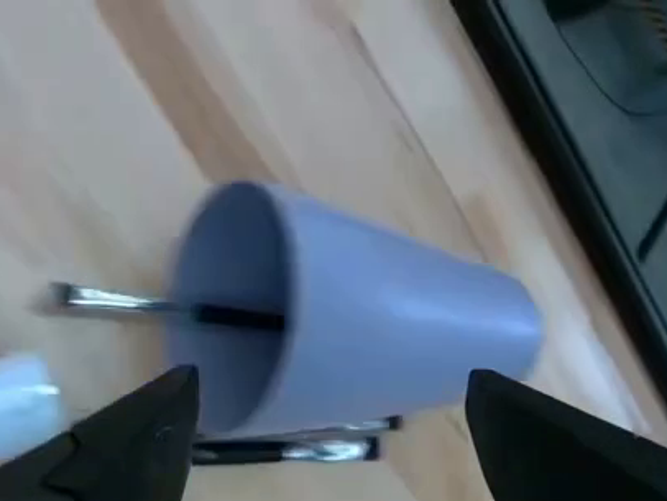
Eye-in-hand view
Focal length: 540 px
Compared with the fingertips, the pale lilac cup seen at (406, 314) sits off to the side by 24 mm right.
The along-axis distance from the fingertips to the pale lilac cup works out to 47 mm.
